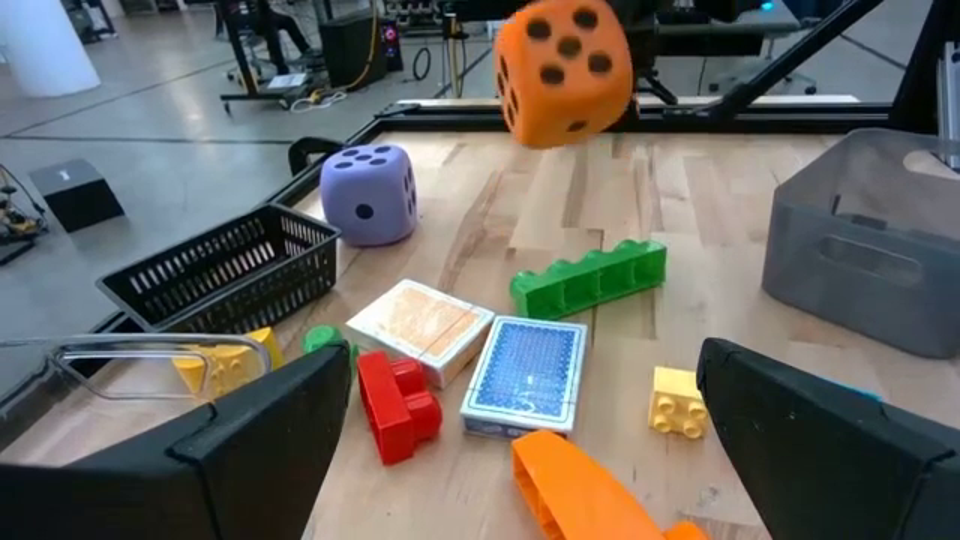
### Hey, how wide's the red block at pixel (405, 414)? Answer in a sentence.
Width-wise, the red block at pixel (405, 414) comes in at 3.8 cm.

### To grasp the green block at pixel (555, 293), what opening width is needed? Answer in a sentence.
The real-world width of the green block at pixel (555, 293) is close to 3.8 cm.

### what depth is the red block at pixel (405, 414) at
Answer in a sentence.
The red block at pixel (405, 414) sits 26.9 cm from the camera.

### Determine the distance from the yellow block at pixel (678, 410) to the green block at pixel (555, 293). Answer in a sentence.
The distance of the yellow block at pixel (678, 410) from the green block at pixel (555, 293) is about 12.5 cm.

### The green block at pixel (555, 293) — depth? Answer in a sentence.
Measured from the camera, the green block at pixel (555, 293) is 36.3 cm away.

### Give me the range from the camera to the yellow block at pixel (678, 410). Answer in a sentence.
Seen from the camera, the yellow block at pixel (678, 410) lies at a depth of 26.9 cm.

